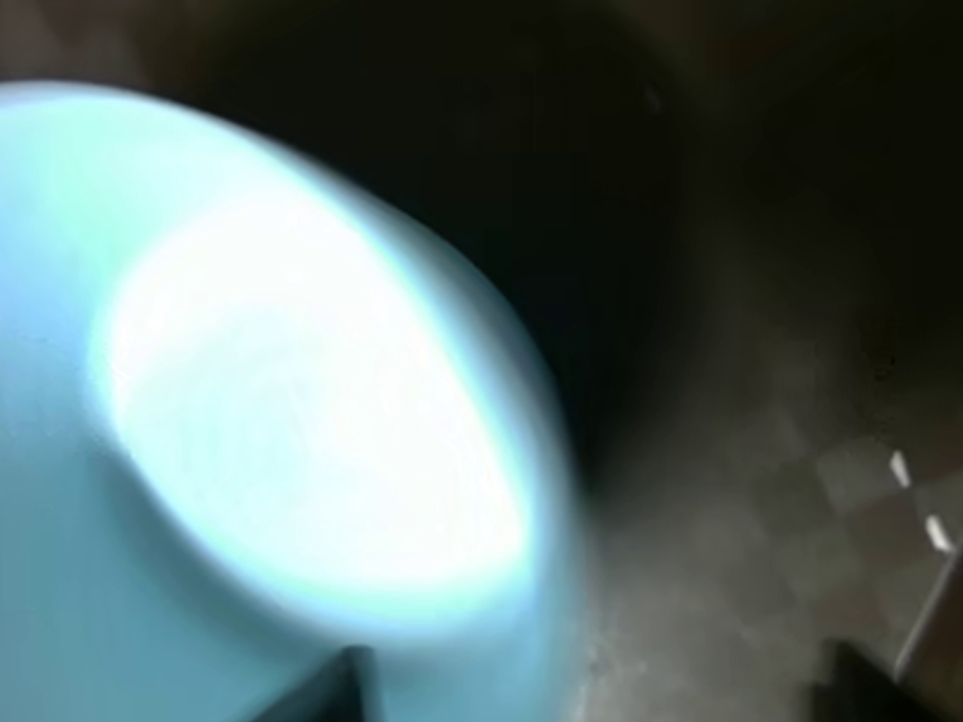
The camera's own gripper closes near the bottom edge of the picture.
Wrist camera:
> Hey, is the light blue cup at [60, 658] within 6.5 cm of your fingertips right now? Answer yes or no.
no
